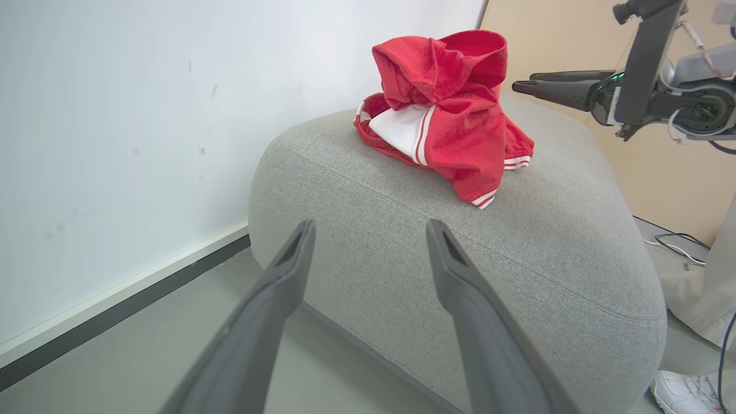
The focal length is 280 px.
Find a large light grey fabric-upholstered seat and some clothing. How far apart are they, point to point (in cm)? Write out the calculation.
Large light grey fabric-upholstered seat: pixel (517, 259), depth: about 28.0 cm
Clothing: pixel (454, 132), depth: about 28.2 cm
Offset across the image: about 14.5 cm
Depth offset = 28.2 - 28.0 = 0.2 cm
Distance = sqrt(offset across the image^2 + depth offset^2) = sqrt(14.5^2 + 0.2^2) = 14.5 cm
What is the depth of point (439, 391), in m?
0.354
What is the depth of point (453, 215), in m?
0.305
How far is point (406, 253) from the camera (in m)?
0.310
